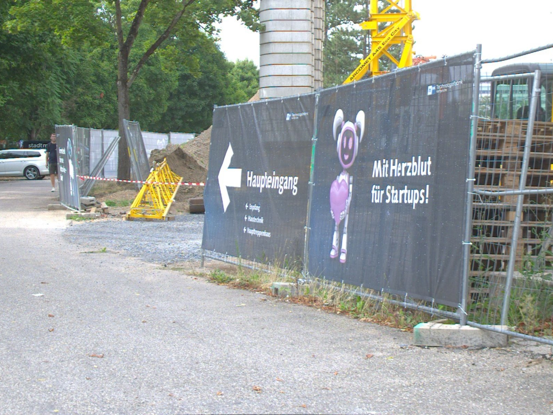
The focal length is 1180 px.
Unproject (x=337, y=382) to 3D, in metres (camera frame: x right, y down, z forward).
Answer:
(0.38, 1.09, 7.41)

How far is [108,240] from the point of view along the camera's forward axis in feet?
65.4

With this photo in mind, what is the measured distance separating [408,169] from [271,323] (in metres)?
1.88

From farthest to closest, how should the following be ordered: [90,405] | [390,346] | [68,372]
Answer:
[390,346] > [68,372] > [90,405]

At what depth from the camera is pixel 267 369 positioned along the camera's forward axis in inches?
309

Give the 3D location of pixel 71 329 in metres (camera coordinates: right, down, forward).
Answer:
(-1.68, 0.99, 9.67)

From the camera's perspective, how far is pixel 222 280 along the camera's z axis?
42.6ft

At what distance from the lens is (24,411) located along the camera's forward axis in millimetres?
6581

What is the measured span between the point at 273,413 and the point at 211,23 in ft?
94.9

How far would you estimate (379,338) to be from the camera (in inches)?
356

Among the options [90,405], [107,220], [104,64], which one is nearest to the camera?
[90,405]

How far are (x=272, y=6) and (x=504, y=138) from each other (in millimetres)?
20741

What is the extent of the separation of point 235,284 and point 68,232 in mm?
9012

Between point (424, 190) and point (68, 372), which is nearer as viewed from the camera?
point (68, 372)

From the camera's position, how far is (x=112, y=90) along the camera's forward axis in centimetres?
7843

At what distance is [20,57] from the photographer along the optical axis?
144 feet

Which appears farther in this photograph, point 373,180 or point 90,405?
point 373,180

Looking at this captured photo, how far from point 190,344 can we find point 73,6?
24.7m

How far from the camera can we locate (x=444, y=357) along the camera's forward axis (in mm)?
7936

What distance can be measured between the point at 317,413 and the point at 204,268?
872cm

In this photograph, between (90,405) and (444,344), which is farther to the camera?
(444,344)

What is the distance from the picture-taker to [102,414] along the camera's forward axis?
6531 millimetres

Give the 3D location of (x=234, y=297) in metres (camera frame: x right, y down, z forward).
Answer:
(-0.43, 0.90, 11.94)
